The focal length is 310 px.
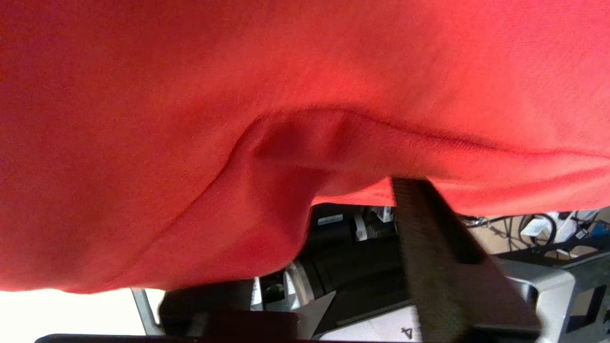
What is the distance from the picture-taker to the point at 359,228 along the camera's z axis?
0.541 meters

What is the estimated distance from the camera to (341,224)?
1.719 feet
